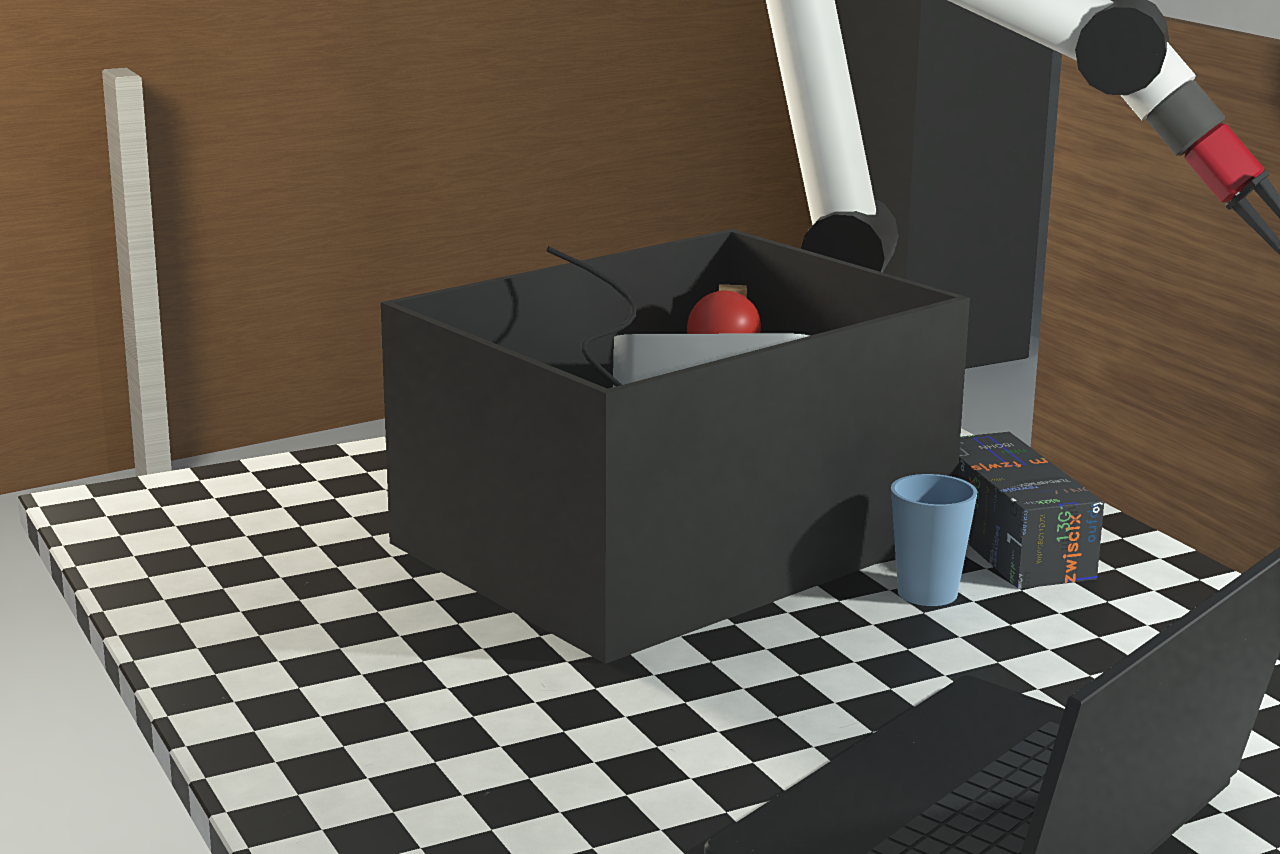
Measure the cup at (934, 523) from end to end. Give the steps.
Actual size ≈ 11.0 cm
Edge pixels: (934, 474), (934, 605)
Apparent size = 605 - 474 = 131 px
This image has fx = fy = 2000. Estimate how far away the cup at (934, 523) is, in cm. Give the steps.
Depth = focal length * actual size / apparent size = 2000 * 11.0 / 131 = 167.9 cm
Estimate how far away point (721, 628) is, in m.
1.601
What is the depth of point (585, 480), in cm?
151.0
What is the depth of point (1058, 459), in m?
2.386
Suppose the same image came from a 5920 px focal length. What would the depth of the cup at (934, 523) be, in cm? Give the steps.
Depth = focal length * actual size / apparent size = 5920 * 11.0 / 131 = 497.1 cm
